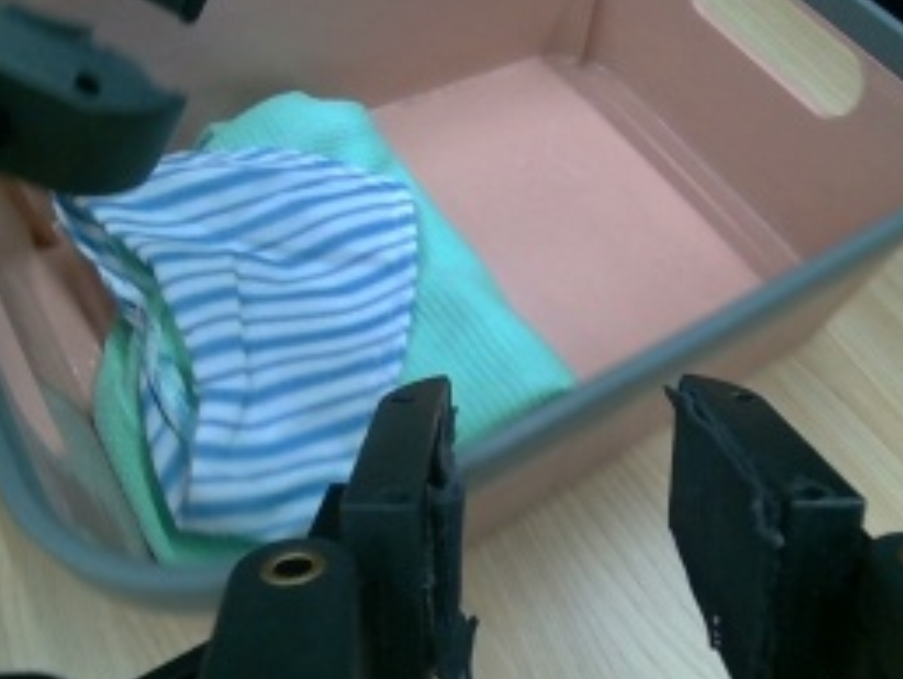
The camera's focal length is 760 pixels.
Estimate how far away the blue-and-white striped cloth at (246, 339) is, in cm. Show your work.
Actual size ≈ 8.4 cm
Edge pixels: (143, 378), (415, 277)
Apparent size = √((415 − 143)² + (378 − 277)²) = 290 px
Depth = focal length × actual size / apparent size = 760 × 8.4 / 290 = 22.0 cm
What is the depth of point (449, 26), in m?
0.305
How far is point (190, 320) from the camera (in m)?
0.211
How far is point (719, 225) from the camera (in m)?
0.300
